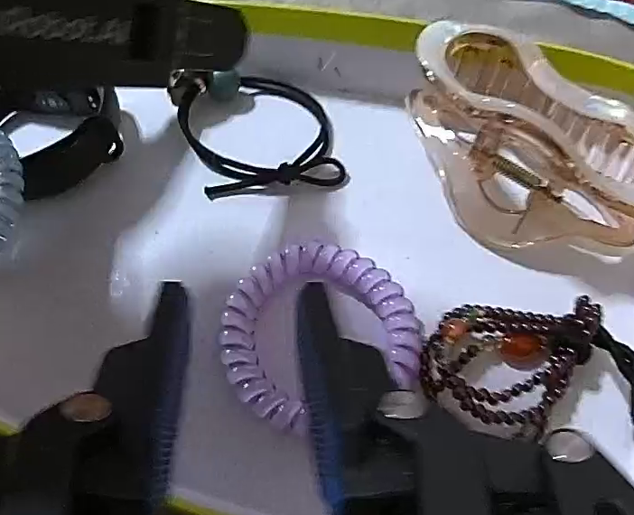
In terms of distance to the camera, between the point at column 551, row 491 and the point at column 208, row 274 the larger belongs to the point at column 208, row 274.
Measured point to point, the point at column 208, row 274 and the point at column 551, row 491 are one hundred fourteen millimetres apart.
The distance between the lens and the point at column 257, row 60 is one hundred ninety-two millimetres.
